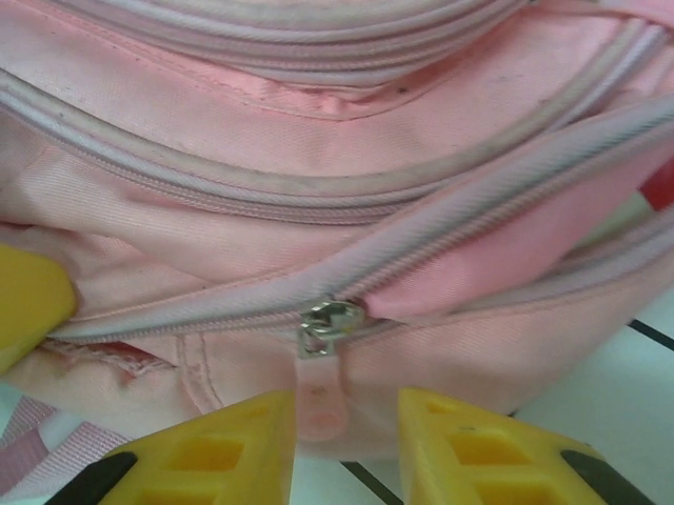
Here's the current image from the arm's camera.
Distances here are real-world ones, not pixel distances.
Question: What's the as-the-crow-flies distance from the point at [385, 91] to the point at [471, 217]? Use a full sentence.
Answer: The point at [385, 91] and the point at [471, 217] are 3.6 centimeters apart.

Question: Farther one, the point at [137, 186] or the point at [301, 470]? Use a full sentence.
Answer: Ranking the point at [137, 186] and the point at [301, 470] by depth, the farther comes out as the point at [301, 470].

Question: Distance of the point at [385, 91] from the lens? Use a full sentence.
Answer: Looking through the camera, the point at [385, 91] is about 9.6 centimeters away.

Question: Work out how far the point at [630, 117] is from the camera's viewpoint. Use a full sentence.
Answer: The range from the camera to the point at [630, 117] is 8.6 centimeters.

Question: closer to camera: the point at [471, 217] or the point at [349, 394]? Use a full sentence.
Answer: Of the point at [471, 217] and the point at [349, 394], the shallower in depth is the point at [471, 217].

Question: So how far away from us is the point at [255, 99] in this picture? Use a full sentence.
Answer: The distance from the camera to the point at [255, 99] is 9.9 centimeters.

